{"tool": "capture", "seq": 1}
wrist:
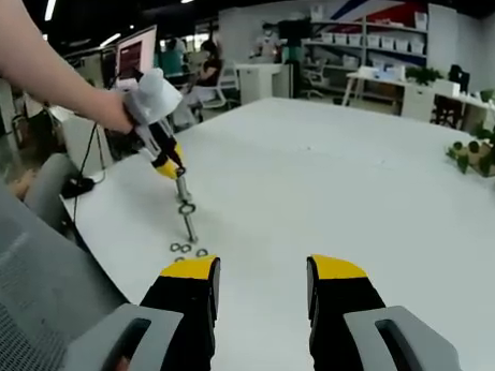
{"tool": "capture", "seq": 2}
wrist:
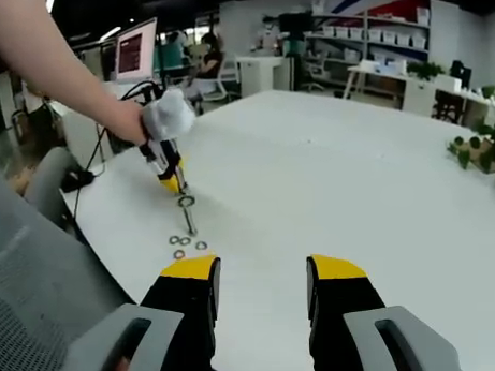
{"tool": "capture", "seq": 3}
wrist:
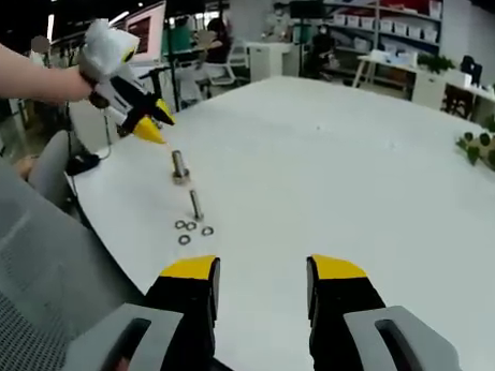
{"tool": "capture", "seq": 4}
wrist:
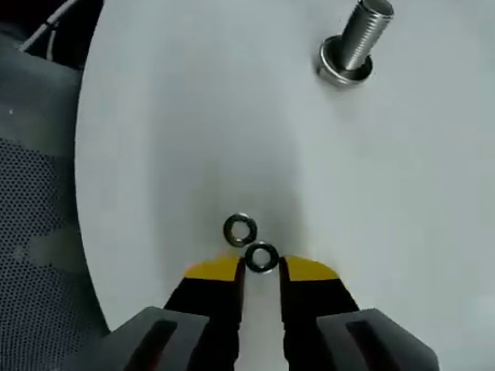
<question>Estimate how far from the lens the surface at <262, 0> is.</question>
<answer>approximately 0.141m</answer>
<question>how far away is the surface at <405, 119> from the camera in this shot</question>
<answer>approximately 0.129m</answer>
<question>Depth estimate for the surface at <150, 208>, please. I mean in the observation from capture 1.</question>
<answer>approximately 0.457m</answer>
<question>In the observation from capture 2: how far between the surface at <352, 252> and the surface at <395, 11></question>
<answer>approximately 5.407m</answer>
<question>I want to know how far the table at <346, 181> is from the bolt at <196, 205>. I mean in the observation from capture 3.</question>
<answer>approximately 0.289m</answer>
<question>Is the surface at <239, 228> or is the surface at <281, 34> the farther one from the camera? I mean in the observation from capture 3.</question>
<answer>the surface at <281, 34></answer>
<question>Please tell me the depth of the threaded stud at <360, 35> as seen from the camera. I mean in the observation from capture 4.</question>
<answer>approximately 0.086m</answer>
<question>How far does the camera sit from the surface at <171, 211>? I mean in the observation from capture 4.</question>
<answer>approximately 0.134m</answer>
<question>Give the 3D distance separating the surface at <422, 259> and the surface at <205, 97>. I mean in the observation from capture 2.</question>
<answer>approximately 2.604m</answer>
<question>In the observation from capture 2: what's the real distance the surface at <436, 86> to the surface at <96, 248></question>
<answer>approximately 3.210m</answer>
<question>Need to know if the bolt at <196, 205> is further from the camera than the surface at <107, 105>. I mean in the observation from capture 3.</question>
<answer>yes</answer>
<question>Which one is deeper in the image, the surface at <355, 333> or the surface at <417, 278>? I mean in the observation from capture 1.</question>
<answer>the surface at <417, 278></answer>
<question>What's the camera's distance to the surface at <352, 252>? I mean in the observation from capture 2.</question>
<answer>approximately 0.316m</answer>
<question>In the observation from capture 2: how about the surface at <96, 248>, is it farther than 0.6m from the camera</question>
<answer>no</answer>
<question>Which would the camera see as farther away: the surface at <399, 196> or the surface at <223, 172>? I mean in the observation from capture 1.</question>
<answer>the surface at <223, 172></answer>
